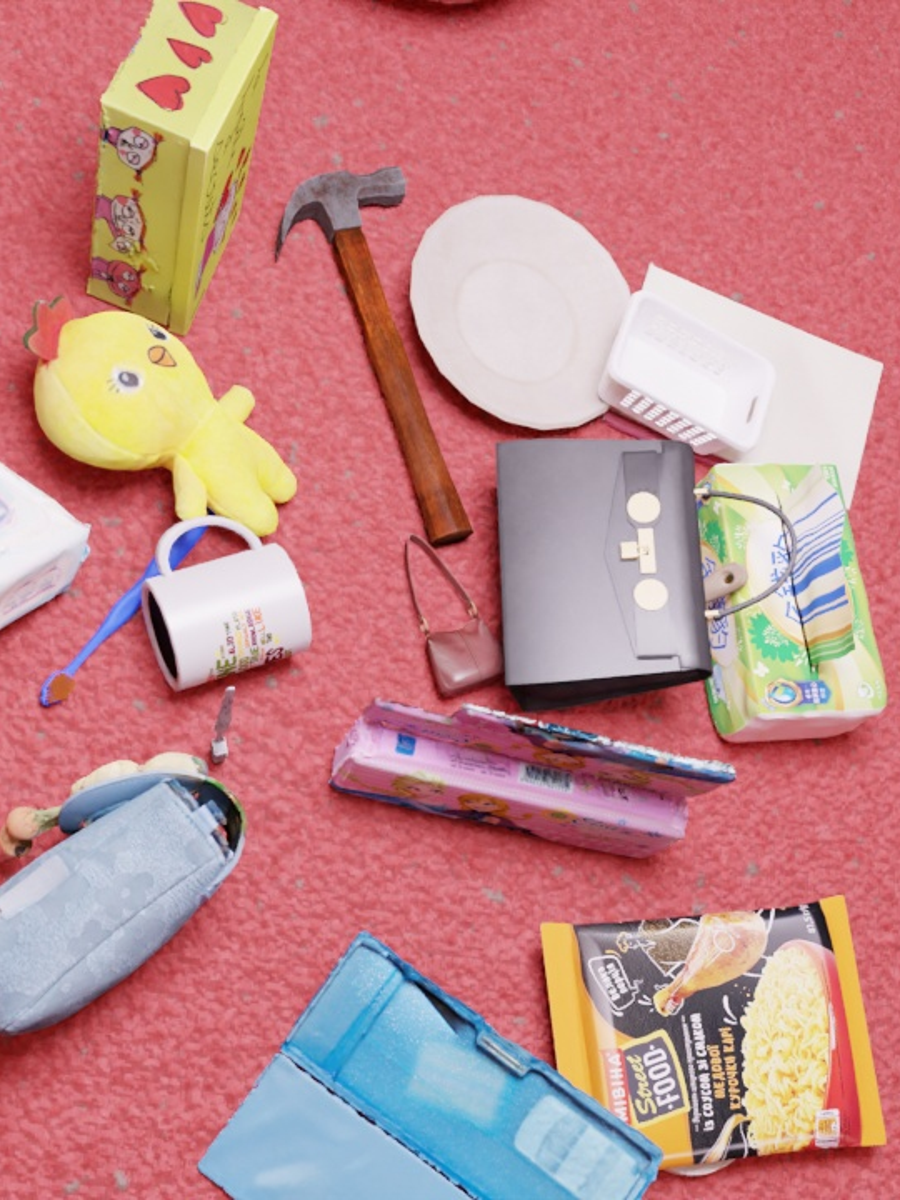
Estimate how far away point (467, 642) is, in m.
1.052
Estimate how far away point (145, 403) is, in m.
0.975
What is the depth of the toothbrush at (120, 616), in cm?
101.1
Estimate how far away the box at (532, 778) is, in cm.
96.6
